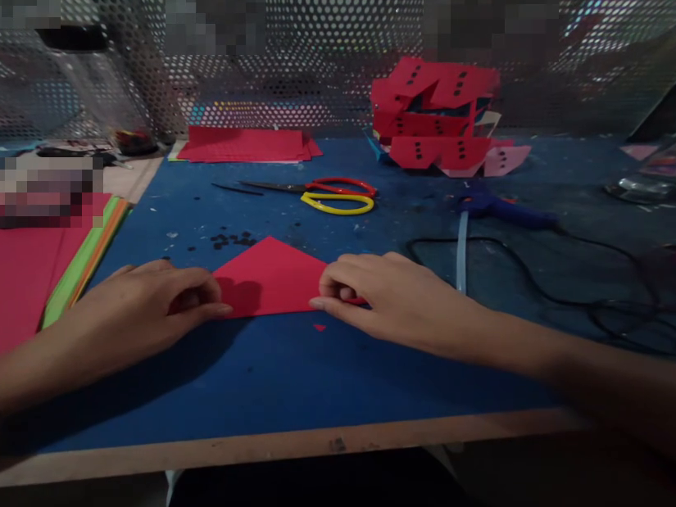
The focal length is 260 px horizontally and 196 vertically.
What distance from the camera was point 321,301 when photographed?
0.22 m

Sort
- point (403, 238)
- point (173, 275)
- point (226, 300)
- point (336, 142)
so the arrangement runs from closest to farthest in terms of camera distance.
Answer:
point (173, 275) < point (226, 300) < point (403, 238) < point (336, 142)

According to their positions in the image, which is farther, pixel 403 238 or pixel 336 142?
pixel 336 142

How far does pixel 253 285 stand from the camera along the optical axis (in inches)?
9.57

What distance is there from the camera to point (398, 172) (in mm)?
452

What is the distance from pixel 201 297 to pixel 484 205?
36.2 cm

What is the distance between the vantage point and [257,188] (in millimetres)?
365

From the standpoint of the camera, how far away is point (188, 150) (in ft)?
1.40

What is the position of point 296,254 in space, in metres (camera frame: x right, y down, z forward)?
(-0.047, 0.002, 0.281)

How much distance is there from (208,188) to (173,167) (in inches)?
4.26

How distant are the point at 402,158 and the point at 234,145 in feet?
0.96

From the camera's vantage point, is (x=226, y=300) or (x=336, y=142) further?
(x=336, y=142)

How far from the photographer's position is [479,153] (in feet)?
1.34

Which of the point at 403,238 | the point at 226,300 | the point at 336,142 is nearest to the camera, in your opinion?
the point at 226,300

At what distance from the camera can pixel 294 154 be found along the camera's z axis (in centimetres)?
45.3

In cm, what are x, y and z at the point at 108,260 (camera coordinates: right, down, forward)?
(-24.2, 0.9, 23.7)

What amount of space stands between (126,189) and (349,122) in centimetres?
48.7

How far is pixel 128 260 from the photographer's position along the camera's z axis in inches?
9.48

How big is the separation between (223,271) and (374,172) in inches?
12.96

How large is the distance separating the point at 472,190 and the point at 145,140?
52.6 cm

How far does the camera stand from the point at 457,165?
1.362 feet

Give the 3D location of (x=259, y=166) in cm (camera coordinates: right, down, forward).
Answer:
(-13.2, -19.3, 41.8)
